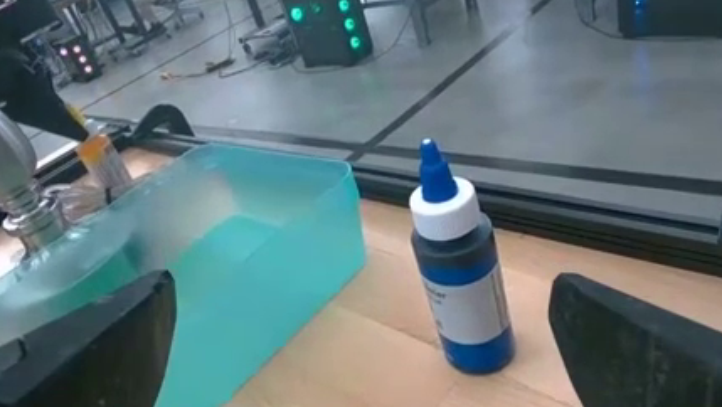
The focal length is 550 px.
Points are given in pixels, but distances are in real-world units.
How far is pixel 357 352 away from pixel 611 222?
6.13 inches

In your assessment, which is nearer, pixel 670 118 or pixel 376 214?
pixel 376 214

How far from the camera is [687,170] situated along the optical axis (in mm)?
1749

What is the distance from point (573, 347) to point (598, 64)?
9.010 feet

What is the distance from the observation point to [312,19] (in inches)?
130.35

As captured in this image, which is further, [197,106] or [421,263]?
[197,106]

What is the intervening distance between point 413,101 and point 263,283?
99.23 inches

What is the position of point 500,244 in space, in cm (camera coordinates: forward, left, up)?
(33.8, -8.3, -2.5)

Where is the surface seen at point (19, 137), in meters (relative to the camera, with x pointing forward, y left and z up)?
(0.399, 0.267, 0.052)

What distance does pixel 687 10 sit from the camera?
2.491 meters

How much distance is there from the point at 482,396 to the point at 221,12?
12.516ft

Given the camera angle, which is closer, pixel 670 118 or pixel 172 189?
pixel 172 189

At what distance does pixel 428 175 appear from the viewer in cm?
23.0

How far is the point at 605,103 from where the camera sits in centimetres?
224.7

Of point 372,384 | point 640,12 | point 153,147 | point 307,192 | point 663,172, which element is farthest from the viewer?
point 640,12

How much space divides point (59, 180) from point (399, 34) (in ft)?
9.611

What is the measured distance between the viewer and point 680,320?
0.088m

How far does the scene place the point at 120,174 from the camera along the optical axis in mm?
542

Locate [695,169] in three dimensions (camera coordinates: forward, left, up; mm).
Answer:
(1745, -1011, 103)

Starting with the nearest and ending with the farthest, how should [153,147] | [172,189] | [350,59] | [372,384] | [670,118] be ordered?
[372,384], [172,189], [153,147], [670,118], [350,59]

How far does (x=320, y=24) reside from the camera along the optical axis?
3308 mm

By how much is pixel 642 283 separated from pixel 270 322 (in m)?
0.197

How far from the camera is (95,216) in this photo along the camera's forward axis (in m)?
0.404
